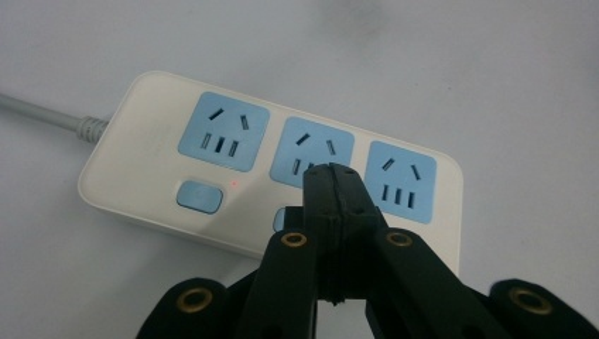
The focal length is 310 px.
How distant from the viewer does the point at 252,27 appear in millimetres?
202

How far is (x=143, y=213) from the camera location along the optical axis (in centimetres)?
12.4

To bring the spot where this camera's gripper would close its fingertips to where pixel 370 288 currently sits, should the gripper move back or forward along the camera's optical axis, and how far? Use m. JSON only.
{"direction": "back", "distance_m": 0.037}

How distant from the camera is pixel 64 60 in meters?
0.18

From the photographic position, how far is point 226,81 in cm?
18.5

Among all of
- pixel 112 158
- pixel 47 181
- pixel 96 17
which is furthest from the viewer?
pixel 96 17

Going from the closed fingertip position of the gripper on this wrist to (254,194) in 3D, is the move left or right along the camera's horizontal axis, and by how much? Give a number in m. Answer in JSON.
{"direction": "left", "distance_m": 0.029}

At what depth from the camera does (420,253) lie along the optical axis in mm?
66

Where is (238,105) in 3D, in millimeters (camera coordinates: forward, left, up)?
(146, 29, 31)

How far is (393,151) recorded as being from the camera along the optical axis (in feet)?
0.49

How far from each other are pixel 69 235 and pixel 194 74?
0.11m

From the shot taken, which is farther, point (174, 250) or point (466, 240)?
point (466, 240)

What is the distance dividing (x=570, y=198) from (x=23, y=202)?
302mm

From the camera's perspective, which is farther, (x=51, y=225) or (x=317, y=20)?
(x=317, y=20)

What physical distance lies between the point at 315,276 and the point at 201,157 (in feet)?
0.30

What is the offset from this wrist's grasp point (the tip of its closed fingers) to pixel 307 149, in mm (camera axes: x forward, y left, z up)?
(29, 6, 17)

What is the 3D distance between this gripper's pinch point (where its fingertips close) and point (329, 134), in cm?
4.2

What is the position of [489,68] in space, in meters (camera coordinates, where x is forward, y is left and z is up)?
(0.217, -0.135, 0.072)

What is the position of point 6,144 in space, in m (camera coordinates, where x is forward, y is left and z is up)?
(0.155, 0.149, 0.013)

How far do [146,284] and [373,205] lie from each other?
0.12 meters

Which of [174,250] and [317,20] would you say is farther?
[317,20]

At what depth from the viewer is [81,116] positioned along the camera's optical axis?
0.17m

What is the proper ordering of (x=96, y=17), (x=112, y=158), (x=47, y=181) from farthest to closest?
(x=96, y=17), (x=47, y=181), (x=112, y=158)

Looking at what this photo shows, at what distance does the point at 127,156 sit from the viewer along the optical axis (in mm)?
131

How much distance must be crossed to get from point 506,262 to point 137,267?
7.52 inches

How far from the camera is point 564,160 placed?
0.646ft

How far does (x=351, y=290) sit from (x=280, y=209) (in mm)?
57
